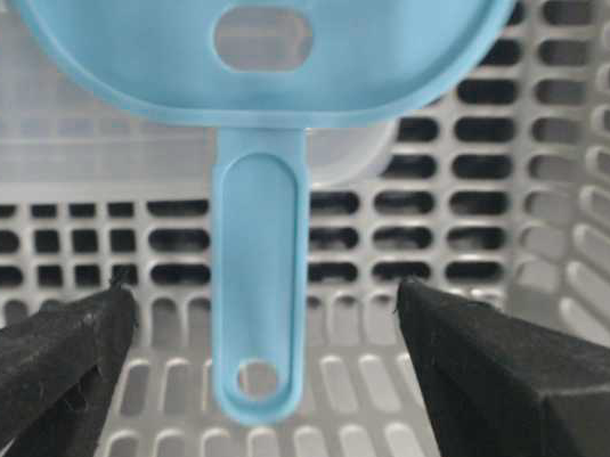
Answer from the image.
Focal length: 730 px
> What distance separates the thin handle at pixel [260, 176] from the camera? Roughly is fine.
187 millimeters
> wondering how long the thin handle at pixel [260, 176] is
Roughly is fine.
82 millimeters
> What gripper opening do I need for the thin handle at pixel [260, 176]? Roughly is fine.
25 millimeters
